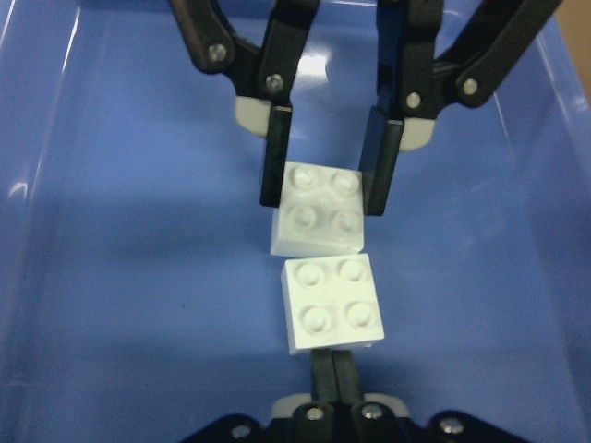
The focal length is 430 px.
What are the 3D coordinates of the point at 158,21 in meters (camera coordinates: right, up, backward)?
(-0.072, 0.102, -0.218)

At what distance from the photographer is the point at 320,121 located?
208mm

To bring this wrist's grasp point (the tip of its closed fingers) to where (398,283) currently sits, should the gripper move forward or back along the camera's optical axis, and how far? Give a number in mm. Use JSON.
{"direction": "forward", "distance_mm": 19}

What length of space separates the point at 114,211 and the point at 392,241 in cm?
11.8

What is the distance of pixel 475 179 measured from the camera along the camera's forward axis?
0.677 ft

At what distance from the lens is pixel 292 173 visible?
0.162 m

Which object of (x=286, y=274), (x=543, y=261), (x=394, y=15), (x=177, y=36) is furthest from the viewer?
(x=177, y=36)

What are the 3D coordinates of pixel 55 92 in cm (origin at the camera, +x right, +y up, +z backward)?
(-10.9, 5.8, -19.1)

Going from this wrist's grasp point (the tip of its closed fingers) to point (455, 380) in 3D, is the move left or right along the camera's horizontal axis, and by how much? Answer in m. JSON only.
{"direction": "right", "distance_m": 0.049}

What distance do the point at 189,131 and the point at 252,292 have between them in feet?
0.262

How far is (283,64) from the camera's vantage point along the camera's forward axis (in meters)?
0.131

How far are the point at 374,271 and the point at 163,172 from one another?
0.100 meters

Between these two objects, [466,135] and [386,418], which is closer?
[386,418]

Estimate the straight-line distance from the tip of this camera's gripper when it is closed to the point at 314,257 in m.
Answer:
0.045

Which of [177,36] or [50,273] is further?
[177,36]

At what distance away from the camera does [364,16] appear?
0.238m

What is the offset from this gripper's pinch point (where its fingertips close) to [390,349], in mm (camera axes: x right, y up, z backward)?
(24, 8, -8)

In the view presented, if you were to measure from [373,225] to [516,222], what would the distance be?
0.070 metres

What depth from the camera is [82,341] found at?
15.4cm

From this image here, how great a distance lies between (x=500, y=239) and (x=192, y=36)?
155 millimetres

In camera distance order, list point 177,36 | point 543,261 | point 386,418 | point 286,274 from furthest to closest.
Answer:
1. point 177,36
2. point 543,261
3. point 286,274
4. point 386,418

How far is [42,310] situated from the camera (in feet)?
0.511

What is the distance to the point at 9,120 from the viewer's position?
16.5cm

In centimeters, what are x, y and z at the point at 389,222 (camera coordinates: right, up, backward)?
(4.0, -0.1, -19.0)

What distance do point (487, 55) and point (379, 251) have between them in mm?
86

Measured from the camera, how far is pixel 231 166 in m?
0.191

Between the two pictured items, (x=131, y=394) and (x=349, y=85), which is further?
(x=349, y=85)
